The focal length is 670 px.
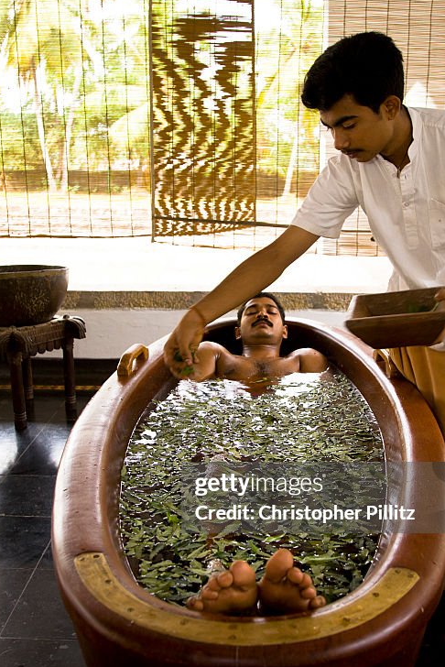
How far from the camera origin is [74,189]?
4.28m

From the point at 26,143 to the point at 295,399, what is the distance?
8.97 feet

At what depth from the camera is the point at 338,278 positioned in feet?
14.4

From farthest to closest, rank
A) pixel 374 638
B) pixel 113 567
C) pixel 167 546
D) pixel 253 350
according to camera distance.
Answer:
pixel 253 350
pixel 167 546
pixel 113 567
pixel 374 638

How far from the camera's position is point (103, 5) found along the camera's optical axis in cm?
416

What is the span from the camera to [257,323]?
9.19 ft

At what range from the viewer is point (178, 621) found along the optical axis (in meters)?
1.04

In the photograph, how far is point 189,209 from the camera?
4.18 m

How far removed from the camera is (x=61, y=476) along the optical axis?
5.08ft

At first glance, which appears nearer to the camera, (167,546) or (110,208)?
(167,546)

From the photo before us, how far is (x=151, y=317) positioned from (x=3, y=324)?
1.06 m

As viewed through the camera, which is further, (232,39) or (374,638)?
(232,39)

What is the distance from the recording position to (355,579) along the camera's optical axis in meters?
1.36

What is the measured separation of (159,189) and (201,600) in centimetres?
334

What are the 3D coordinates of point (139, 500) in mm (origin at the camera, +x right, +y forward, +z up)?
(-206, 1665, -416)

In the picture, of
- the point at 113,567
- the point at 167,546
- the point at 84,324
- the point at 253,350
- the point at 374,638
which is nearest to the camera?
the point at 374,638

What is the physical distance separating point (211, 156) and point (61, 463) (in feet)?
9.25

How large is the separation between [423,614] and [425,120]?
1.21 m

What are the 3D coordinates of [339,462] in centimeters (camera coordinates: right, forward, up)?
(33, 189, -37)

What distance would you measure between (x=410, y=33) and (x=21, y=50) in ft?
7.66

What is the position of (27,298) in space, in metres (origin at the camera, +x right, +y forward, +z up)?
(-0.95, 3.30, 0.17)

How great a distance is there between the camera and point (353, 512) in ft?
5.32

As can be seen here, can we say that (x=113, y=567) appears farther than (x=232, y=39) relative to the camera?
No
